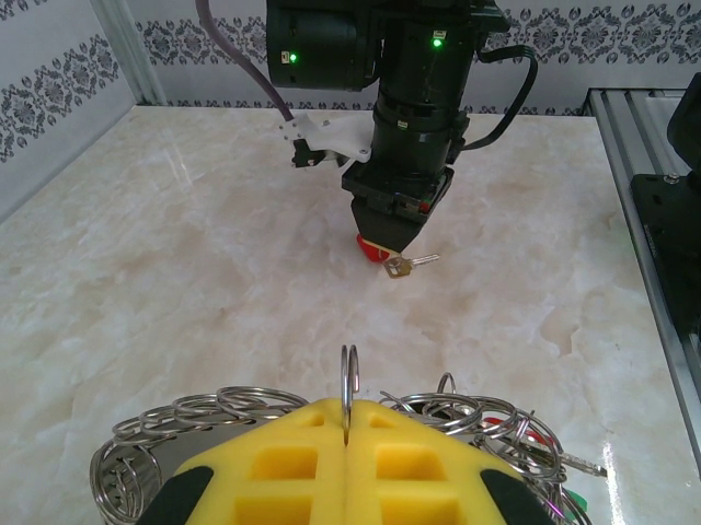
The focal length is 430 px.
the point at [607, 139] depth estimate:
51.9 cm
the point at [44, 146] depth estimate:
61.1 cm
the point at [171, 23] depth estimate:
68.6 cm
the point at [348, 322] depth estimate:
37.1 cm
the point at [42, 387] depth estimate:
35.7 cm
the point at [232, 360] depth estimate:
35.7 cm
